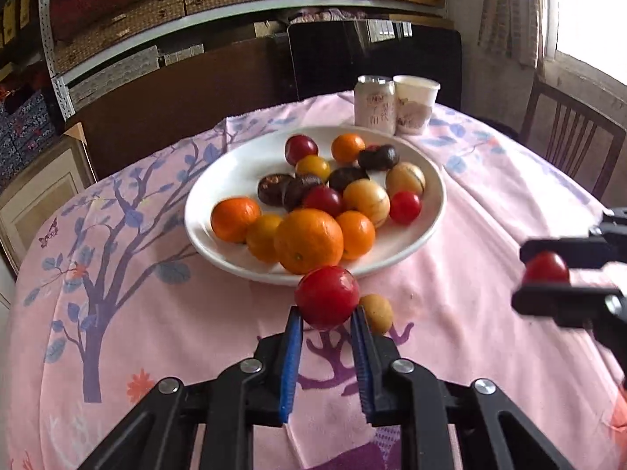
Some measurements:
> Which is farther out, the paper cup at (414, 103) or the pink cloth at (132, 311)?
the paper cup
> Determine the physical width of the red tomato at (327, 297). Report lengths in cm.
3 cm
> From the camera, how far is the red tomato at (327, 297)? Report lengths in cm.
11 cm
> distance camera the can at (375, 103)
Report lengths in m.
0.33 m
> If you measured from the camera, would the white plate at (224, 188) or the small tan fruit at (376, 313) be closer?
the small tan fruit
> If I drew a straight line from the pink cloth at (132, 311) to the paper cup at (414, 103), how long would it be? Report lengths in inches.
17 in
